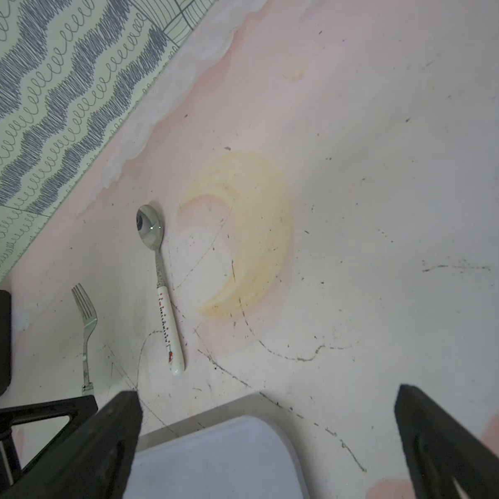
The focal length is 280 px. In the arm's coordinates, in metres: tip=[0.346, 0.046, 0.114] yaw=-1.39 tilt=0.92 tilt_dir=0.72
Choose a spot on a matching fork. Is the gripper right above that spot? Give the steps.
Matching fork: pixel (84, 304)
Spot straight below the gripper: (357, 373)
Error right in the picture ~ -0.374 m
Error up in the picture ~ 0.058 m
Picture right, in the arm's axes = (cos(yaw), sin(yaw)) = (cos(-1.39), sin(-1.39)) = (0.180, -0.984)
Picture up, in the arm's axes = (-sin(yaw), cos(yaw)) = (0.984, 0.180)
Move = error right * picture right + error up * picture up = -0.374 * (0.180, -0.984) + 0.058 * (0.984, 0.180) = (-0.010, 0.378) m
New position = tip + move = (0.346, 0.046) + (-0.010, 0.378) = (0.336, 0.424) m
Distance to move = sqrt((-0.010)**2 + 0.378**2) = 0.378 m
Lined up (within 0.02 m)? 0.378 >= 0.02, so no
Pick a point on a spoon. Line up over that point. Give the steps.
Spoon: pixel (148, 219)
Spot straight below the gripper: (357, 373)
Error right in the picture ~ -0.215 m
Error up in the picture ~ 0.136 m
Picture right, in the arm's axes = (cos(yaw), sin(yaw)) = (cos(-1.39), sin(-1.39)) = (0.180, -0.984)
Picture up, in the arm's axes = (-sin(yaw), cos(yaw)) = (0.984, 0.180)
Move = error right * picture right + error up * picture up = -0.215 * (0.180, -0.984) + 0.136 * (0.984, 0.180) = (0.095, 0.236) m
New position = tip + move = (0.346, 0.046) + (0.095, 0.236) = (0.441, 0.282) m
Distance to move = sqrt(0.095**2 + 0.236**2) = 0.254 m
Lined up before moving (within 0.02 m)? 0.254 >= 0.02, so no
